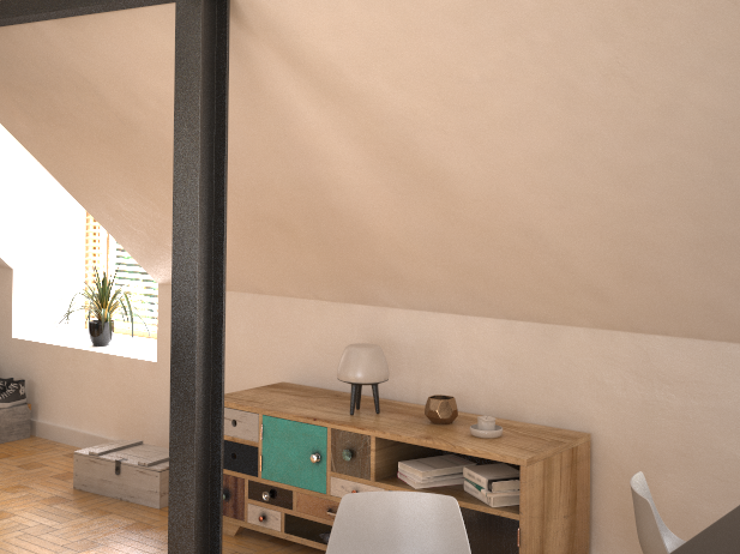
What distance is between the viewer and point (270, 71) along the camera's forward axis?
4000 millimetres

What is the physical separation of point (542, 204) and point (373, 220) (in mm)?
886

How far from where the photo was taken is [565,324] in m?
4.70

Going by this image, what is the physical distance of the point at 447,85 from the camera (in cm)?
364

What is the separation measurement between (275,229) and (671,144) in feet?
7.20

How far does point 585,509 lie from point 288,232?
1.81m

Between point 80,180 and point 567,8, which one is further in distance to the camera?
point 80,180

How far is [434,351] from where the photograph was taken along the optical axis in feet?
16.9

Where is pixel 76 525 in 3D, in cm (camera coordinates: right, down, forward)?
(-144, 121, 529)

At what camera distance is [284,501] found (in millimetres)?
4975

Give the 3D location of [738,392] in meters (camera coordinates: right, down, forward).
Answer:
(1.45, 0.45, 4.28)

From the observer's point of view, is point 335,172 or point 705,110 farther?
point 335,172

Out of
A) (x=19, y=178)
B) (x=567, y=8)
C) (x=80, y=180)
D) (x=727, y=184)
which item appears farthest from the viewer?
(x=19, y=178)

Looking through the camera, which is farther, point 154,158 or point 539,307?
point 154,158

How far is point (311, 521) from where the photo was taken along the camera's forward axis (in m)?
4.89

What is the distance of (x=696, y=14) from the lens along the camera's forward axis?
9.63 feet

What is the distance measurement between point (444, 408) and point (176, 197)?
66.1 inches

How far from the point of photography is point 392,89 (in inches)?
149

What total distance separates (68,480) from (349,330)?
75.5 inches

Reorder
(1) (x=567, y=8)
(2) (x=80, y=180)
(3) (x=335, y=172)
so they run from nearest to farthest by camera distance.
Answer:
1. (1) (x=567, y=8)
2. (3) (x=335, y=172)
3. (2) (x=80, y=180)

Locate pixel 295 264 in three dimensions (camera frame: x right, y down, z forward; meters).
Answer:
(-0.37, -0.06, 5.31)

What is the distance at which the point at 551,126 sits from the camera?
11.8 feet

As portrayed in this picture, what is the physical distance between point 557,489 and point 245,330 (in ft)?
7.00
